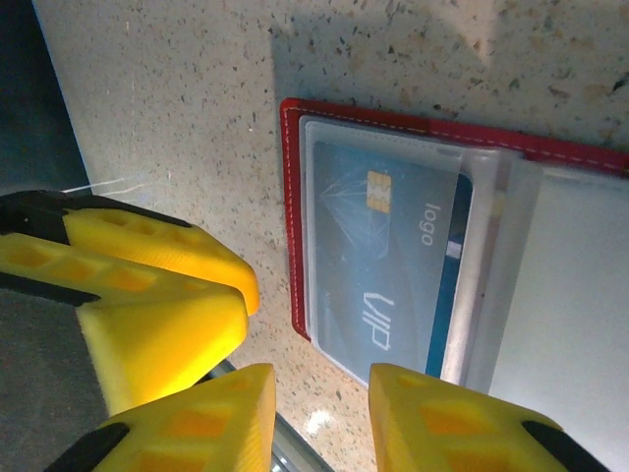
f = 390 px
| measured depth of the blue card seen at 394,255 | 11.1 cm |
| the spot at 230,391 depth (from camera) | 7.5 cm |
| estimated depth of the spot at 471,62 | 8.7 cm |
